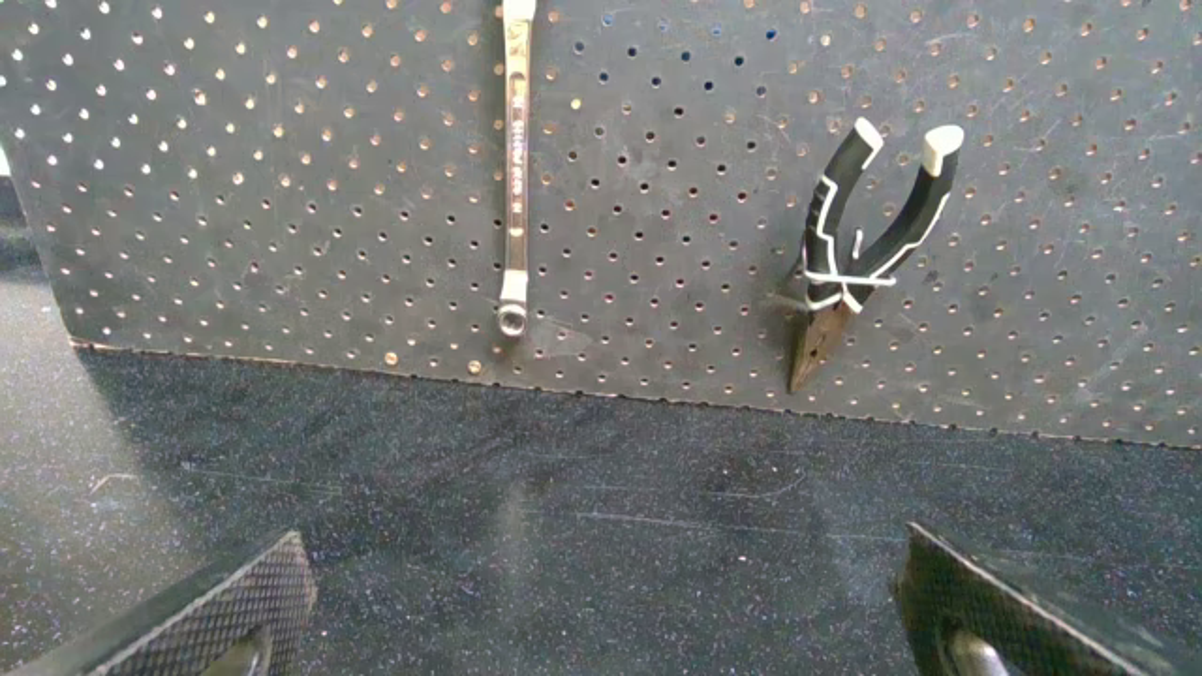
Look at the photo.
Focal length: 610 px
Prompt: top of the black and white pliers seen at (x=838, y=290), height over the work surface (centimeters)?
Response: It reaches 17.7 centimeters.

